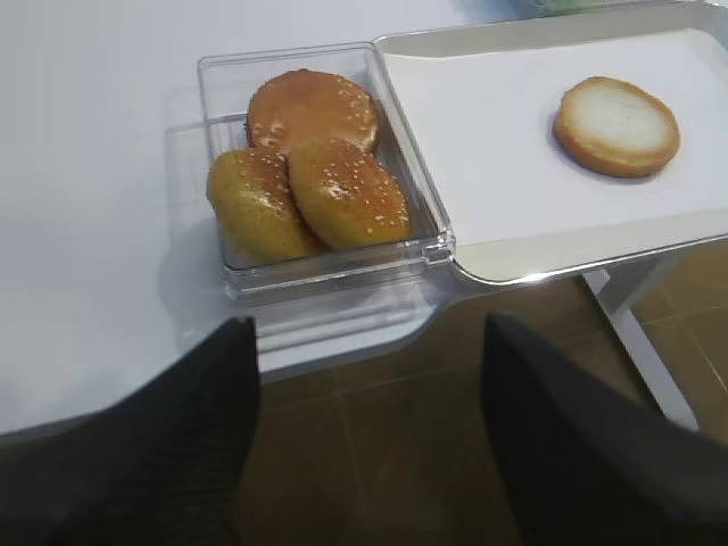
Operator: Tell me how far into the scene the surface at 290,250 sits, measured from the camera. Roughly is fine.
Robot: 30 centimeters
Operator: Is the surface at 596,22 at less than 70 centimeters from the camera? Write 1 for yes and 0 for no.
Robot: 1
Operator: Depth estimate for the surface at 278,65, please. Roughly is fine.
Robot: 48 centimeters
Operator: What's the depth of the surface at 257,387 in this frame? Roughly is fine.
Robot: 12 centimeters
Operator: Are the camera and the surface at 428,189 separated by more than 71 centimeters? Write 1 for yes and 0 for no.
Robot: 0
